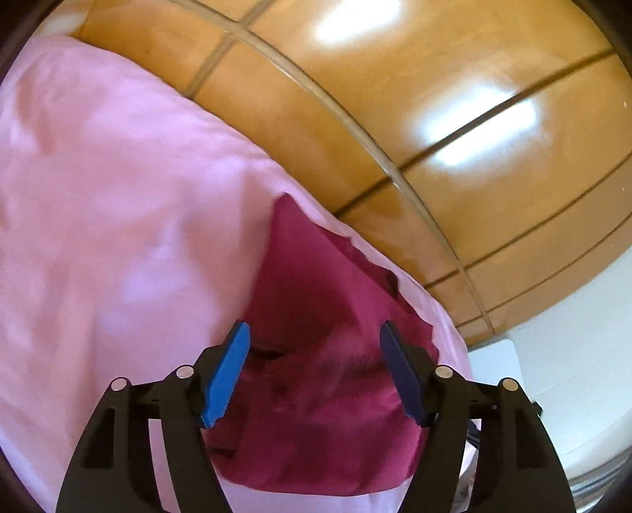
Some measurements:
From this vantage point, how far off is the spot at pixel (x=268, y=142)? Use a full sentence.
The distance from the camera to the spot at pixel (x=268, y=142) is 381mm.
between the glossy wooden wardrobe wall @ (x=395, y=99) and the spot at pixel (x=454, y=209) which is further from camera
Use a full sentence.
Of the glossy wooden wardrobe wall @ (x=395, y=99) and the spot at pixel (x=454, y=209), the one with the larger depth is the spot at pixel (x=454, y=209).
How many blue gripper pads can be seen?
Two
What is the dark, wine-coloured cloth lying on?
A pale pink sheet
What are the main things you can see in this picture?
A crumpled maroon cloth, a pink sheet, glossy brown wooden panels, a white surface and a black gripper with blue pads.
Estimate how far from the lens the pink bed sheet @ (x=119, y=197) is. Use a full sentence.
The estimated depth of the pink bed sheet @ (x=119, y=197) from the camera is 148mm.
